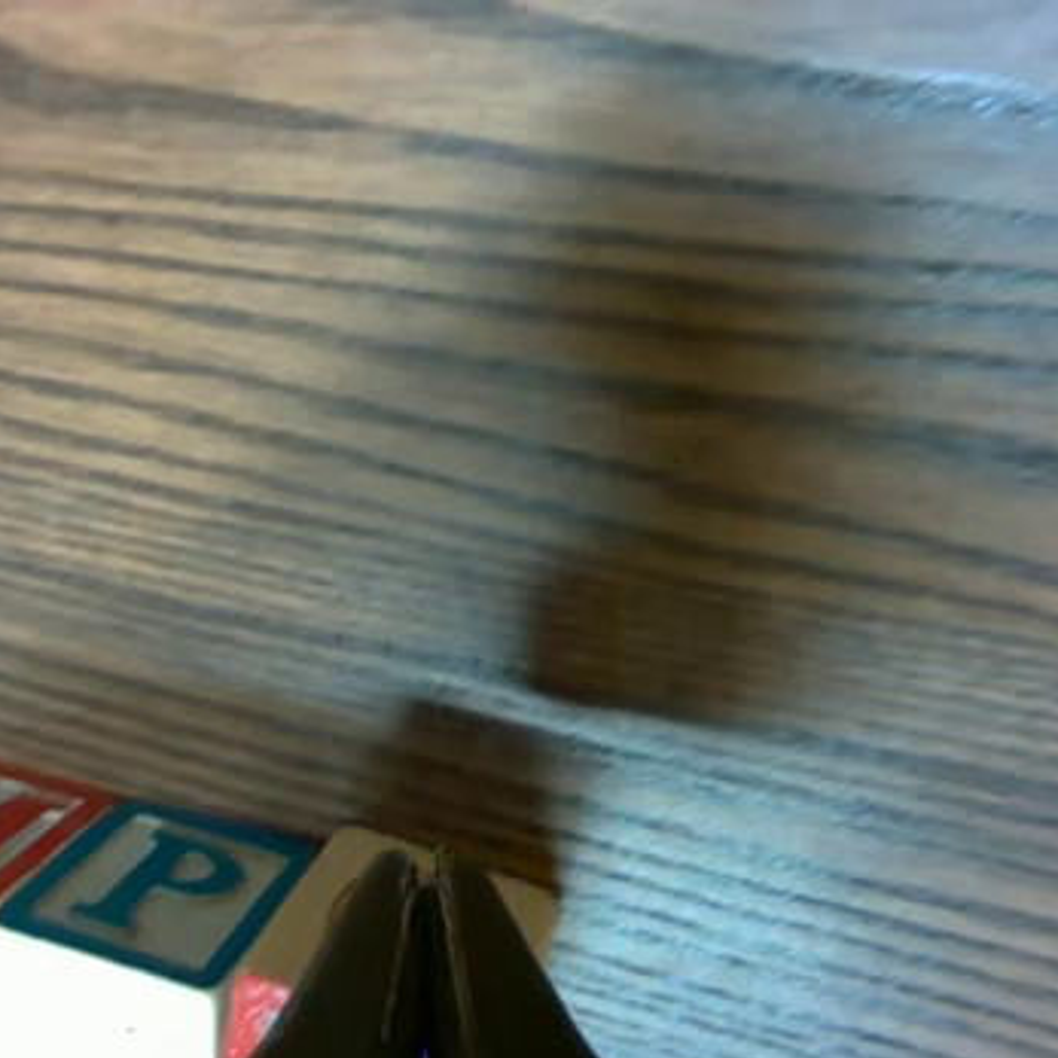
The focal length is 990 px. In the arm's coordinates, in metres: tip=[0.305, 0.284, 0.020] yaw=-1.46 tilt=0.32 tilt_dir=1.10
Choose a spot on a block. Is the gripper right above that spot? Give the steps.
Block: pixel (120, 934)
Where the gripper would land: (481, 775)
Error right in the picture ≈ -0.036 m
Error up in the picture ≈ -0.013 m
Picture right, in the arm's axes = (cos(yaw), sin(yaw)) = (cos(-1.46), sin(-1.46)) = (0.111, -0.994)
Picture up, in the arm's axes = (-sin(yaw), cos(yaw)) = (0.994, 0.111)
Move = error right * picture right + error up * picture up = -0.036 * (0.111, -0.994) + (-0.013) * (0.994, 0.111) = (-0.017, 0.034) m
Goal = tip + move = (0.305, 0.284) + (-0.017, 0.034) = (0.288, 0.318) m
Length of the move = sqrt((-0.017)^2 + 0.034^2) = 0.038 m
Lined up (within 0.02 m)? 0.038 >= 0.02, so no
